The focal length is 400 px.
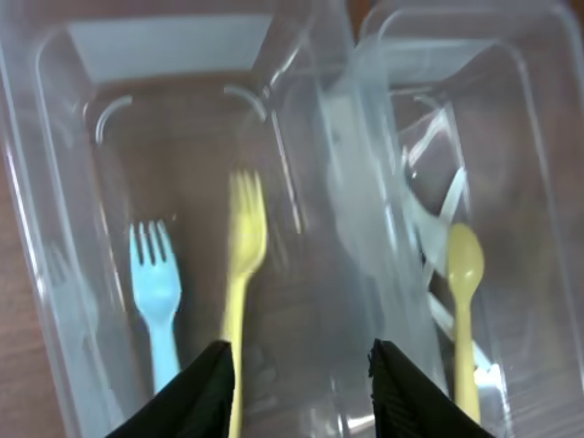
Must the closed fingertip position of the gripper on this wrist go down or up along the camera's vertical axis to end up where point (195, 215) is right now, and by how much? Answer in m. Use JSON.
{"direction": "up", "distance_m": 0.036}

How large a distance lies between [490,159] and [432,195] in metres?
0.07

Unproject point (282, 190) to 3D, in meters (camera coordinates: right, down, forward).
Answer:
(-0.006, -0.018, 0.256)

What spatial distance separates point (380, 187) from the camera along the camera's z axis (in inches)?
10.84

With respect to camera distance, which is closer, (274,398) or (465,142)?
(274,398)

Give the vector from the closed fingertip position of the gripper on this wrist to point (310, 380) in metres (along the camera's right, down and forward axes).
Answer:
(0.010, 0.071, 0.161)

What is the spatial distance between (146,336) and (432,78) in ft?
0.83

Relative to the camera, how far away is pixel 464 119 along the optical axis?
0.30 m

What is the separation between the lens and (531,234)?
1.041 feet

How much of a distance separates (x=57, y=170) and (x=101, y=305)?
0.08m

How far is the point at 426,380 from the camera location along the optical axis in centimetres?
6.9

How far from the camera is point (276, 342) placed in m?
0.25

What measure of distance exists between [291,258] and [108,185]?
0.382ft

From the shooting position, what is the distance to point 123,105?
0.761 ft

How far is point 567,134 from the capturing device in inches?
13.22

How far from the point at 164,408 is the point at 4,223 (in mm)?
201

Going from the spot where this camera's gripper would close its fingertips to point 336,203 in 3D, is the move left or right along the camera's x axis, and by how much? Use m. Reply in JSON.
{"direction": "right", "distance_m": 0.027}

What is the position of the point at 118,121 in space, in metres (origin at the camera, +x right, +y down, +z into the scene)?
(-0.100, -0.056, 0.231)

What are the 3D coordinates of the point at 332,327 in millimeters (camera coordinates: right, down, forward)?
(27, 72, 262)

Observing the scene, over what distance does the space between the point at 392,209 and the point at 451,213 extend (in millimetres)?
48

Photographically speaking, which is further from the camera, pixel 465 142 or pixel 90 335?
pixel 465 142

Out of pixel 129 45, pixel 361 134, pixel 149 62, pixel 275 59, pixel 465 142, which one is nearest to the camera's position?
pixel 129 45

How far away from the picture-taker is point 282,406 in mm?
249

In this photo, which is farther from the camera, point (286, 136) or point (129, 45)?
point (286, 136)

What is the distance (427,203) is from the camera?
11.32 inches

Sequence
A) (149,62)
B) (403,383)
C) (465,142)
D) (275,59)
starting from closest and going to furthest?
(403,383), (149,62), (275,59), (465,142)

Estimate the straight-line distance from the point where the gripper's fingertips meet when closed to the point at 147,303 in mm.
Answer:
149
